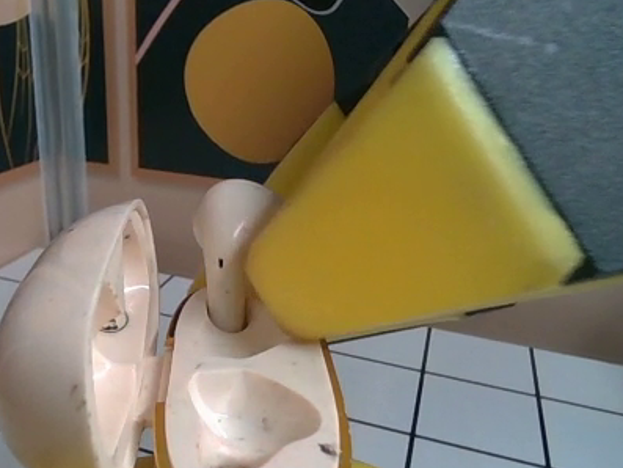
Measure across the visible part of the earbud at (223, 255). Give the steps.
Physical size ≈ 2.2 cm
Edge pixels: (208, 310), (245, 181)
Size in the image = √((245 − 208)² + (310 − 181)²) = 134 px
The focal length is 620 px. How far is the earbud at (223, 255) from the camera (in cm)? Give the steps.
Depth = focal length × physical size ÷ size in the image = 620 × 2.2 ÷ 134 = 10.2 cm
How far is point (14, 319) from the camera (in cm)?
6.4
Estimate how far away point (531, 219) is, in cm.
7.3
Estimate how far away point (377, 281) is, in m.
0.08
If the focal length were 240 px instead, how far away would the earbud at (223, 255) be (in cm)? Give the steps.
Depth = focal length × physical size ÷ size in the image = 240 × 2.2 ÷ 134 = 3.9 cm
